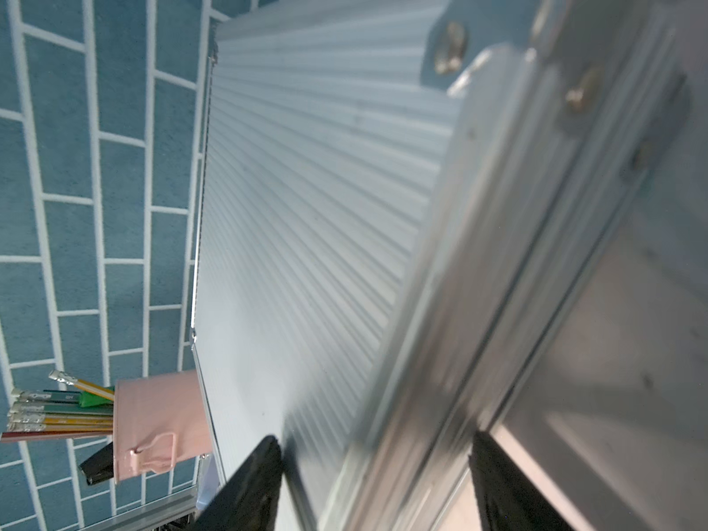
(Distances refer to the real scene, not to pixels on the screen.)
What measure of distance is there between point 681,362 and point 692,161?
0.140ft

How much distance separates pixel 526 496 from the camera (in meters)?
0.066

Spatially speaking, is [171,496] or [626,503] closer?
[626,503]

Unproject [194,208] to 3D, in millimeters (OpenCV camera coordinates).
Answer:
(-190, -63, 361)

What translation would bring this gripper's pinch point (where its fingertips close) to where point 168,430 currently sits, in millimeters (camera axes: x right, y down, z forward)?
(-195, 104, 212)

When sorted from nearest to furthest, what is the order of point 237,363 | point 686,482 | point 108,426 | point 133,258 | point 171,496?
point 686,482
point 237,363
point 108,426
point 133,258
point 171,496

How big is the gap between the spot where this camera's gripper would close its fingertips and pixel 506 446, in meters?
0.042

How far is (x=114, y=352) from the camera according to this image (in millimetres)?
406

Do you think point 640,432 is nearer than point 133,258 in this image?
Yes

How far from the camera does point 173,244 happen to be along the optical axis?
37.2 centimetres

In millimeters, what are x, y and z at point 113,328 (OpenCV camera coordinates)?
(-307, 75, 389)

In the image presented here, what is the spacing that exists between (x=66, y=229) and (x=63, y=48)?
155 millimetres

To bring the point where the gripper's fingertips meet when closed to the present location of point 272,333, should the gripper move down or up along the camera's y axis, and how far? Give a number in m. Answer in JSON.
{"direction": "up", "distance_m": 0.030}

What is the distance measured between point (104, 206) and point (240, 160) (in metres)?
0.249

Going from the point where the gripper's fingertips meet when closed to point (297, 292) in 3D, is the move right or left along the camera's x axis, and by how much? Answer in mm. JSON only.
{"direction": "left", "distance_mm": 25}

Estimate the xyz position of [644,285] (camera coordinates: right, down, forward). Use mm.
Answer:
(71, 4, 70)

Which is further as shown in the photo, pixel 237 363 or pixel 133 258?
pixel 133 258

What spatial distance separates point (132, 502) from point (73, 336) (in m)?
0.391

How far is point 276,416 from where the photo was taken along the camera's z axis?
0.102 meters

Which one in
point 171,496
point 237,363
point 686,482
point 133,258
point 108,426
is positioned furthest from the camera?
point 171,496

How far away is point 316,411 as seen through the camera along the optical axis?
81 millimetres

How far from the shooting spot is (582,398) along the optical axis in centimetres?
7.9

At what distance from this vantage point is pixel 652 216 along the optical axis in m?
0.070

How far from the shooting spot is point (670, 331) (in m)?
0.067

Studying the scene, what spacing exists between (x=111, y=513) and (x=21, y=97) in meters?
0.643

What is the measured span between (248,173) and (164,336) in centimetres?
38.7

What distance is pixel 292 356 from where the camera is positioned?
0.093 m
